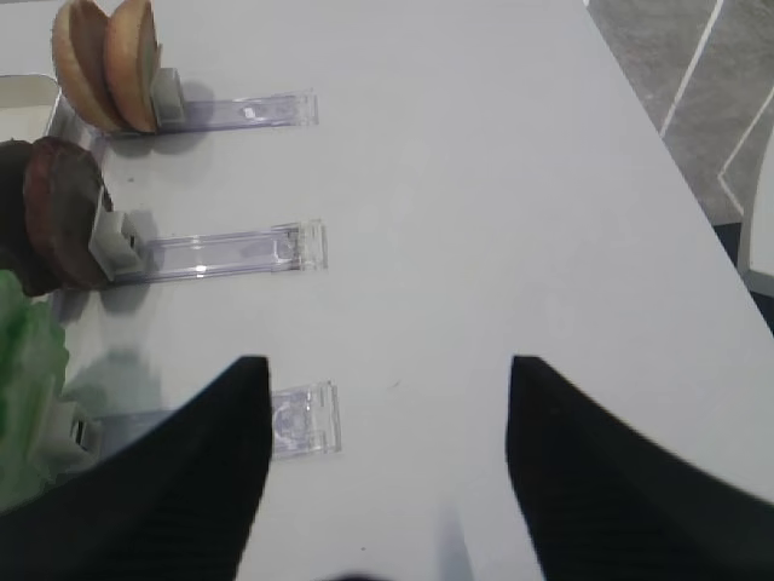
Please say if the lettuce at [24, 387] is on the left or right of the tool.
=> left
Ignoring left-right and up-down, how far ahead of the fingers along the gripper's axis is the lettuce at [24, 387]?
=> 9.7cm
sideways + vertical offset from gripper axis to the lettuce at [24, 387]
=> 14.3cm to the left; 6.0cm down
